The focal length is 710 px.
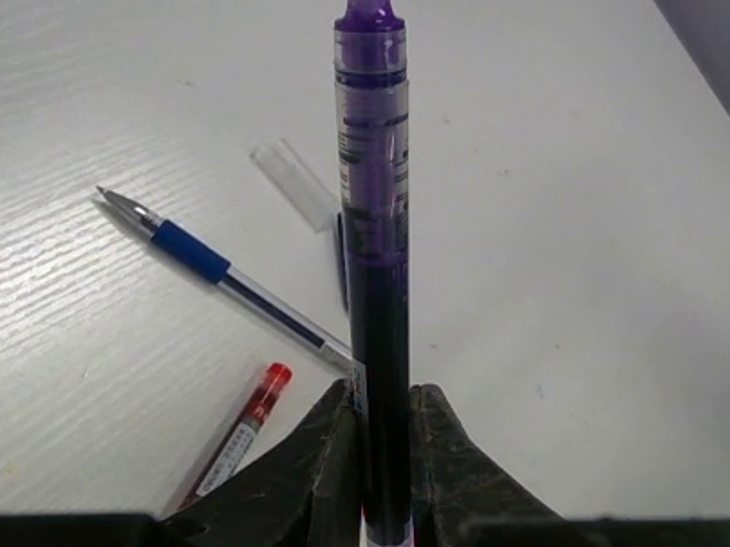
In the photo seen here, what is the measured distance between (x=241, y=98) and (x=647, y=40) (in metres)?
0.373

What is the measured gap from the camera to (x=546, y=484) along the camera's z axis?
32.3 centimetres

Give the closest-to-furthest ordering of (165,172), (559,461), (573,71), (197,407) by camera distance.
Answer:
(197,407)
(165,172)
(559,461)
(573,71)

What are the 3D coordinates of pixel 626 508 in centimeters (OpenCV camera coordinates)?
(13.2, 11.9, 34.3)

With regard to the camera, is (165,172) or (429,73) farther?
(429,73)

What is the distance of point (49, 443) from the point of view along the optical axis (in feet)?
0.740

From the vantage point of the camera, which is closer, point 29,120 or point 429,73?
point 29,120

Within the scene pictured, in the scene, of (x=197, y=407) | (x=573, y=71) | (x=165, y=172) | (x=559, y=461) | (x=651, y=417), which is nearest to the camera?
(x=197, y=407)

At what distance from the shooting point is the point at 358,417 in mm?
123

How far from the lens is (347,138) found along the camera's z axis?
9.8cm

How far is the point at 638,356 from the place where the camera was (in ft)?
1.294

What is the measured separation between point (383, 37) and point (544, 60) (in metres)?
0.397

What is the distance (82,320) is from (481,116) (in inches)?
9.72

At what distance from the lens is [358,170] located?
99 millimetres

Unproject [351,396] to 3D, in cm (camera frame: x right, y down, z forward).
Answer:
(-0.2, 2.3, 13.1)

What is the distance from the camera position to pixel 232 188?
297 millimetres

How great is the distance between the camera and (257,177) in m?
0.305

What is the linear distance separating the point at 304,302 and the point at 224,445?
71mm

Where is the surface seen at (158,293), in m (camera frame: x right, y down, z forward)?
(-0.075, 0.008, 0.263)

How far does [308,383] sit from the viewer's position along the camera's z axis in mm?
280

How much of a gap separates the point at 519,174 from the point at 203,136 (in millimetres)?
183

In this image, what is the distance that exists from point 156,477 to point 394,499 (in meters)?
0.135

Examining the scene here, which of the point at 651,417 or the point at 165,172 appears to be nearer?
the point at 165,172
